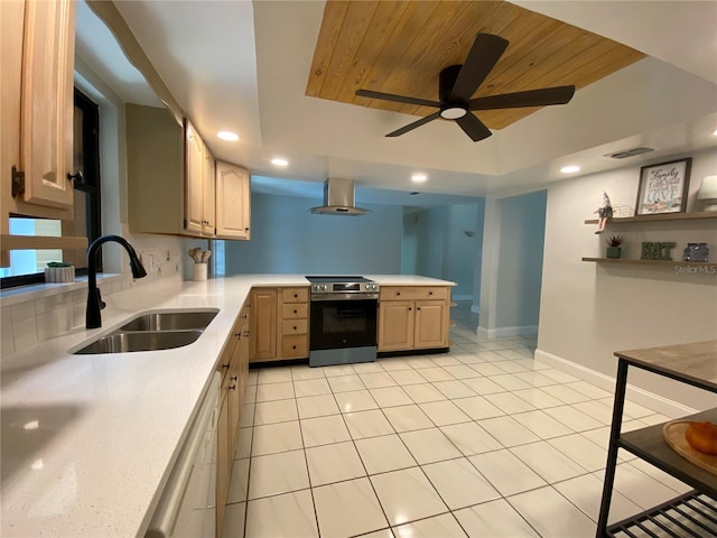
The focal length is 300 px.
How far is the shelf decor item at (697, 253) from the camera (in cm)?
216.8
